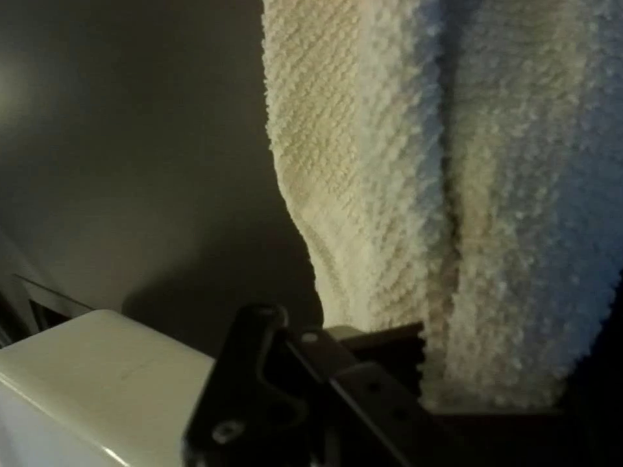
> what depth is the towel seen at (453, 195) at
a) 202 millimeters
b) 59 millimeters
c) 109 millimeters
c)
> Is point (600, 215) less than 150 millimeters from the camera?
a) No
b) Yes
b)
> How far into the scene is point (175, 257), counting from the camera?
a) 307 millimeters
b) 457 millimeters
a)
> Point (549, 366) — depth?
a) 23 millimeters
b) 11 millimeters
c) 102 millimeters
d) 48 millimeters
c)
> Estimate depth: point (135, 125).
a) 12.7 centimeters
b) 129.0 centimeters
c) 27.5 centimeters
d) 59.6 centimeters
c)
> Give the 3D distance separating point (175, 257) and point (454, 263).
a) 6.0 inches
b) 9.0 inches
b)
